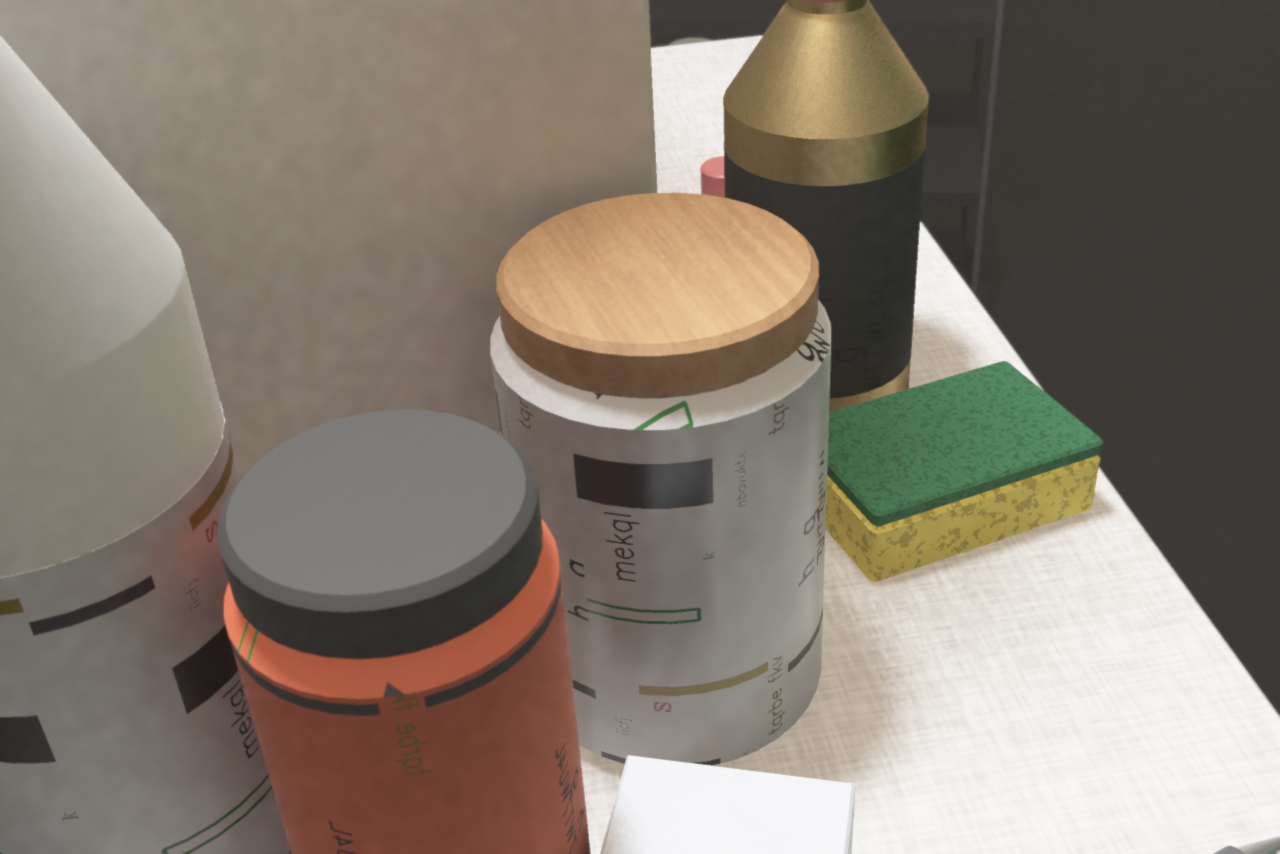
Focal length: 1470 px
The distance from the camera to the sponge at 953,469 is 46.9 centimeters.
From the look of it, the spot at pixel 714,131 is 76.0 centimeters from the camera.
Relative to the camera, the jar at 405,640 sits at a depth of 25.2 centimeters.
